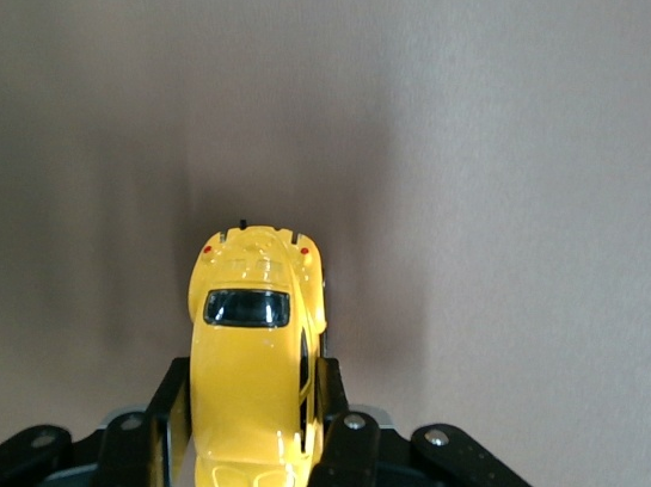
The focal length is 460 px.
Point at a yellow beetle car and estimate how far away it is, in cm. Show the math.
Location: (257, 301)
Endpoints: (191, 356), (318, 356)
Apparent span = 318 - 191 = 127 px
Actual span ≈ 3.9 cm
Depth = focal length · actual span / apparent span = 460 · 3.9 / 127 = 14.1 cm
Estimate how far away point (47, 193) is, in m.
0.170
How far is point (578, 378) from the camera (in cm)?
15.7
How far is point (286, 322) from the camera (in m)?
0.135
